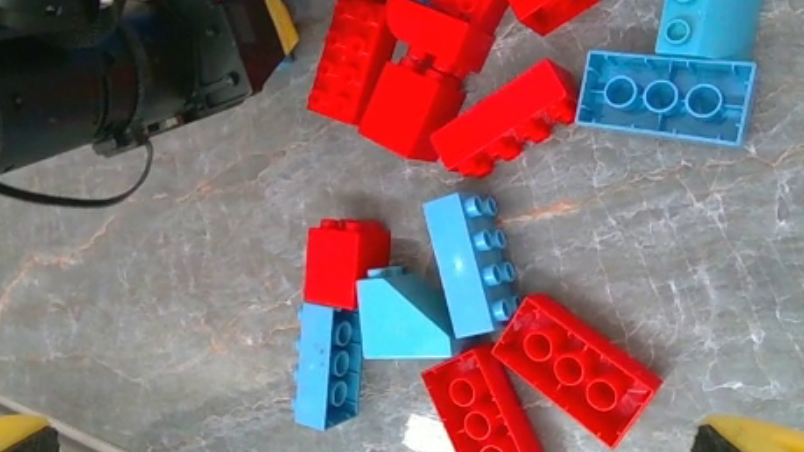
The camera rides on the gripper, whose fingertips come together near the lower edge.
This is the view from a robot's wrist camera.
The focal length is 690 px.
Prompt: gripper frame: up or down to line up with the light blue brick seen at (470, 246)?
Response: Go down.

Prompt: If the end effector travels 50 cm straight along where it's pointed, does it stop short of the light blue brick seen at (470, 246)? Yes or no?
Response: no

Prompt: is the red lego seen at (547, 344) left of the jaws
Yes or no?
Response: no

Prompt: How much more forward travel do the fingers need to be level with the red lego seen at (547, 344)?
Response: About 17.5 cm, forward only.

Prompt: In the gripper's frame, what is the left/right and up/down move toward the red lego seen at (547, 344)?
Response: Move 7.9 cm to the right and 12.3 cm down.

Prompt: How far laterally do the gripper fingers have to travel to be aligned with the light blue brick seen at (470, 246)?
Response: Maybe 4.4 cm to the right.

